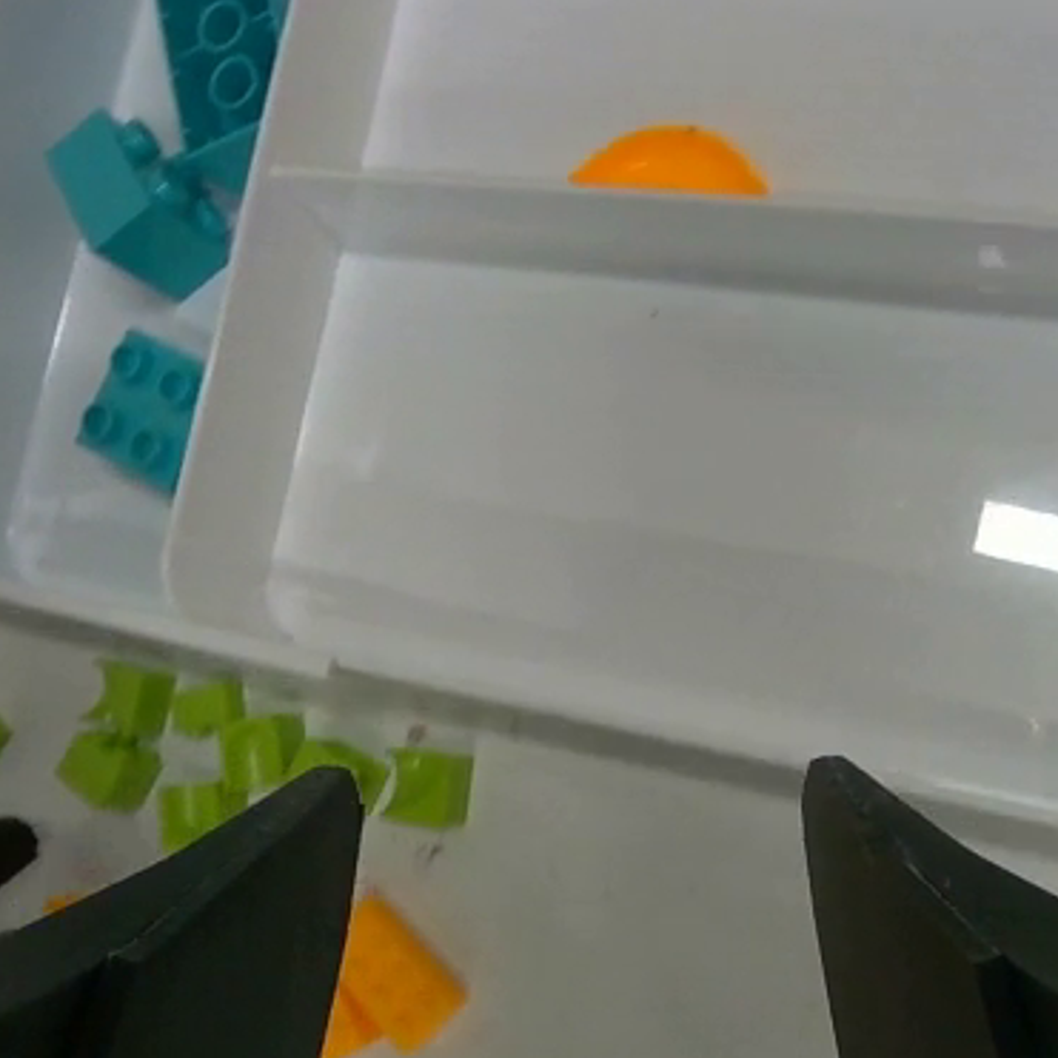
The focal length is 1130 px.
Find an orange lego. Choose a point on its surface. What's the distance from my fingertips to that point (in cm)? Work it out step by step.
Where the fingertips would meet: pixel (579, 787), depth ≈ 14.9 cm
Orange lego: pixel (394, 976), depth ≈ 24.6 cm
Ahead = object depth − fingertip depth = 24.6 − 14.9 = 9.7 cm
Right of the fingertips ≈ -4.4 cm
Down from the fingertips ≈ 5.4 cm
Total distance = √(ahead² + right² + down²) = √(9.7² + (-4.4)² + 5.4²) = 11.9 cm
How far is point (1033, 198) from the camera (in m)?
0.227
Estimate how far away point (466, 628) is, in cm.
25.4
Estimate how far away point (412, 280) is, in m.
0.266
